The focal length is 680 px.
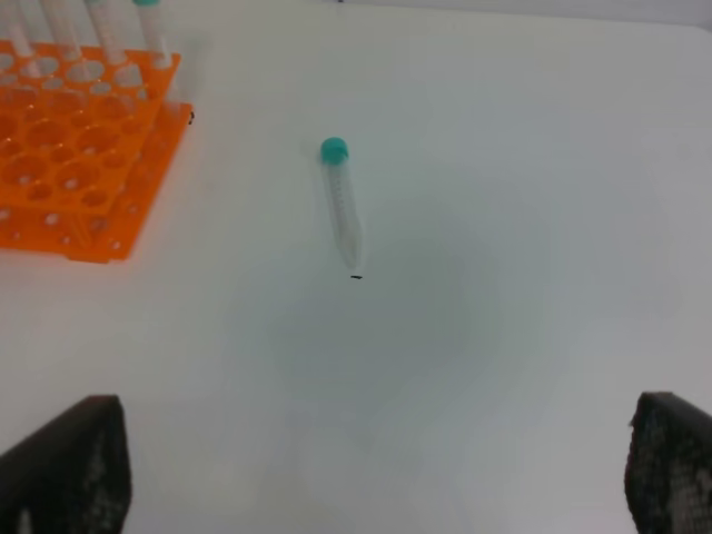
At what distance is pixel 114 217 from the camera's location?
47.8cm

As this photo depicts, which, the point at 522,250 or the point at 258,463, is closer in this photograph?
the point at 258,463

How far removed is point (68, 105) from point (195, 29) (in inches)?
8.69

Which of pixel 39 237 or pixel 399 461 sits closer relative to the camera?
pixel 399 461

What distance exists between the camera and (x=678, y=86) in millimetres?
609

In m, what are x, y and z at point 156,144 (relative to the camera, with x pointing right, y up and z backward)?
(-0.154, 0.094, -0.519)

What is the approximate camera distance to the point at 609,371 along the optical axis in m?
0.43

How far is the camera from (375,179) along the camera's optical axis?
53.4 cm

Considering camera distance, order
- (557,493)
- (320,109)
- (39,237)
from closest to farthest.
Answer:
(557,493) < (39,237) < (320,109)

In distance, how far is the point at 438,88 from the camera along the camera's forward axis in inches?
23.95

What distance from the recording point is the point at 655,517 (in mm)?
112

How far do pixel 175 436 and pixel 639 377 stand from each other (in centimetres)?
28.3

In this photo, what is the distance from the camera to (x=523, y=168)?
542 millimetres

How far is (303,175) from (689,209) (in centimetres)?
29.4

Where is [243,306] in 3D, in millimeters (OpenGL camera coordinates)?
(-78, -26, -458)

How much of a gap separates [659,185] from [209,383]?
36.8 cm

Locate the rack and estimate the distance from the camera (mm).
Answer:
[78, 166], 454 mm

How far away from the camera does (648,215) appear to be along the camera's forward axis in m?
0.51
